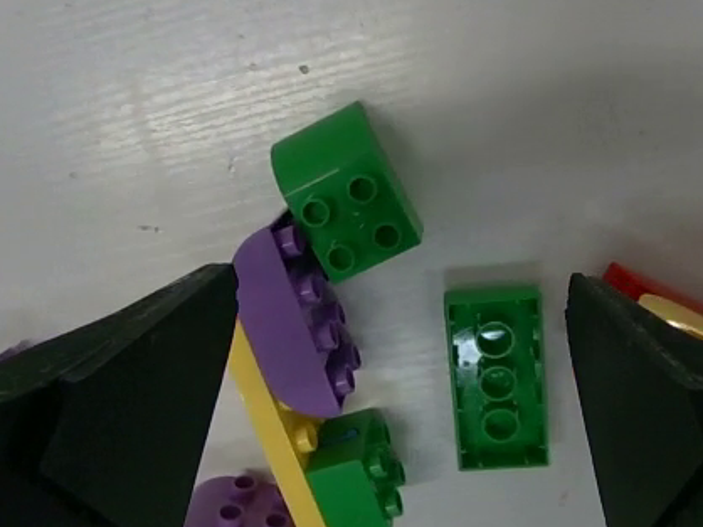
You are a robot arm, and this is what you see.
**With the camera looking straight north, which compass direction, east or west, leads from the small green brick near (357,475) toward the long green brick near (495,372)?
[a] east
[b] west**
[a] east

**Coming at the long green brick near (495,372) from the side opposite the small green brick near (357,475): is that the left or right in the camera image?
[a] left
[b] right**
[b] right

**If you index the photo as a matrix with rows counted from the top, does the green square brick near (345,191) sit in a later row than the small green brick near (357,475)?
[a] yes
[b] no**
[b] no

